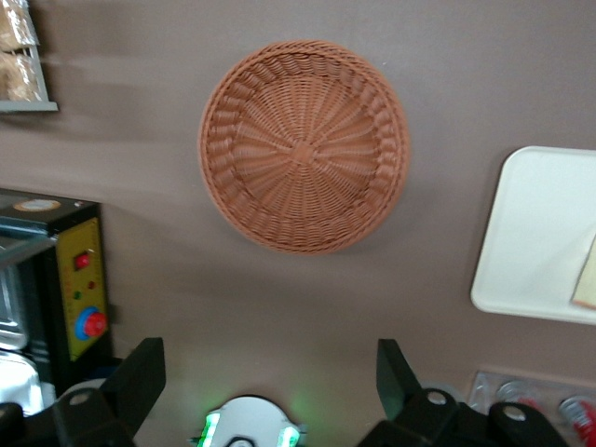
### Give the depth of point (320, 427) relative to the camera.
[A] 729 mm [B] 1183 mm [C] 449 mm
A

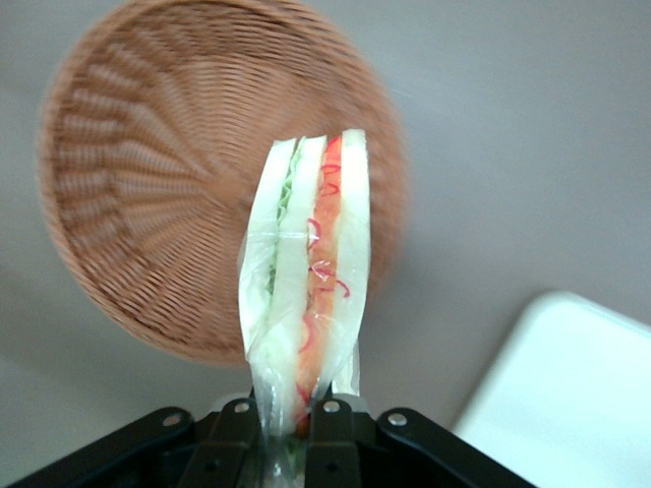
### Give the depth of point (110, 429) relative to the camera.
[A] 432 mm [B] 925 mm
A

